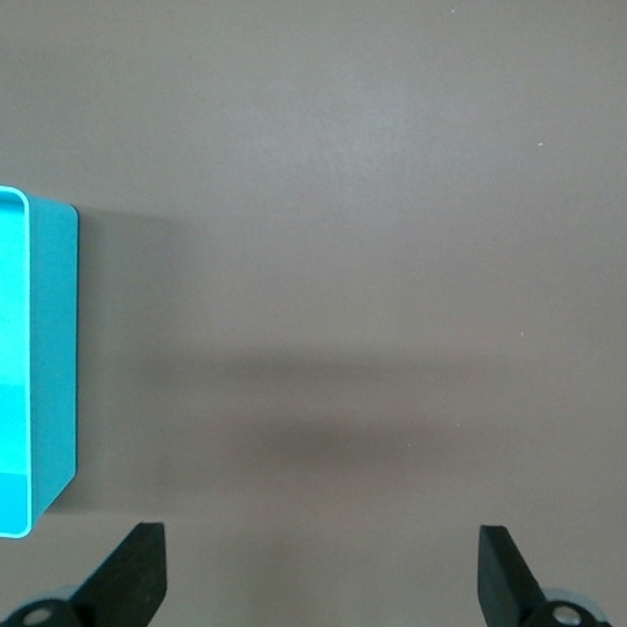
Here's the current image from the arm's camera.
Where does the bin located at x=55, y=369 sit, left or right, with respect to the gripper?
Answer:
left
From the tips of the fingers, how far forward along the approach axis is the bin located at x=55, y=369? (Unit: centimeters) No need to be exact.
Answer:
35 centimetres
